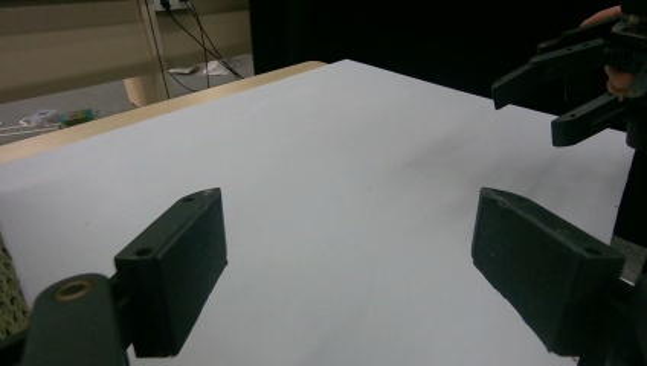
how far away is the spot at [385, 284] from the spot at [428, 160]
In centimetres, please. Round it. Roughly 19 centimetres in a straight line.
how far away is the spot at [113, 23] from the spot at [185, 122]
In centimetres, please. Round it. Roughly 129 centimetres in a straight line.
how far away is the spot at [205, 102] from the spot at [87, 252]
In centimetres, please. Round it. Roughly 30 centimetres in a straight line.
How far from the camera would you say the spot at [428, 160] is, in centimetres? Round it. Roughly 39 centimetres.
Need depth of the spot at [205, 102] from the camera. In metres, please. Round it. The depth is 0.50 metres.
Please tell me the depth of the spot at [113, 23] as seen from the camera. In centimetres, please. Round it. Estimated at 136 centimetres.
